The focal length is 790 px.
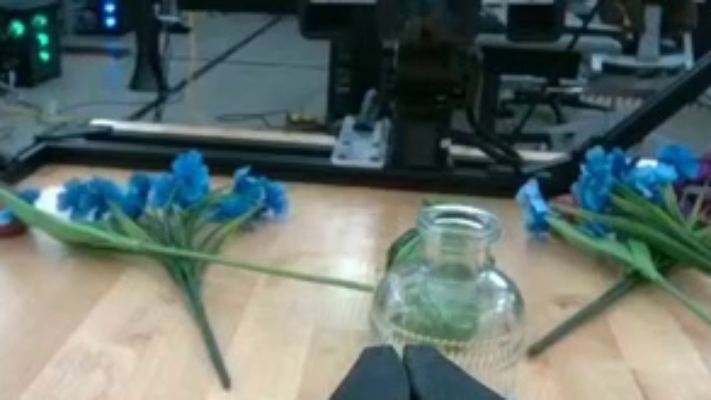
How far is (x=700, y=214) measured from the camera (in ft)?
2.108

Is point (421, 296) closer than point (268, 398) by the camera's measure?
Yes

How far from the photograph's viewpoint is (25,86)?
500.0 cm

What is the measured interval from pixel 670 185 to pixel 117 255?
43.5 cm

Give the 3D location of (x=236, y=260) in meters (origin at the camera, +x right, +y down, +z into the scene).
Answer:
(-0.086, 0.044, 0.562)

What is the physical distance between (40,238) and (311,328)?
9.61 inches

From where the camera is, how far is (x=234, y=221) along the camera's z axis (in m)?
0.616

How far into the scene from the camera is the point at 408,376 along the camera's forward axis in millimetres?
93

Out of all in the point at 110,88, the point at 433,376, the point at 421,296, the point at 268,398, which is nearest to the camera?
the point at 433,376

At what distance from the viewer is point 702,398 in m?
0.434

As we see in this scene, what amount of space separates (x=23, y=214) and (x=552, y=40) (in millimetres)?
400

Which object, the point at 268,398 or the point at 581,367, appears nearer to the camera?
the point at 268,398

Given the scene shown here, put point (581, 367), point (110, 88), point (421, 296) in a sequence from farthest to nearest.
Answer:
point (110, 88) → point (581, 367) → point (421, 296)

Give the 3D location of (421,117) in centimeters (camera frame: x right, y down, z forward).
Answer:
(5.9, -7.5, 73.9)

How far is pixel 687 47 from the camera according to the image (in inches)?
168.57

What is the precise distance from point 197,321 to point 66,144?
0.376m

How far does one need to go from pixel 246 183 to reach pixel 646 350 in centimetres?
33.2

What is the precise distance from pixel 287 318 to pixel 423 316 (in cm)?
20.3

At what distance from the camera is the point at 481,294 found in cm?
31.3

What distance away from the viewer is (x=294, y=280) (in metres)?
0.548

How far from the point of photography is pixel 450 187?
75.1 cm

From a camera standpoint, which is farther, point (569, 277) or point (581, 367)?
point (569, 277)

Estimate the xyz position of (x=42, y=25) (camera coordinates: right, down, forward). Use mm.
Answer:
(-2007, -1111, 5031)
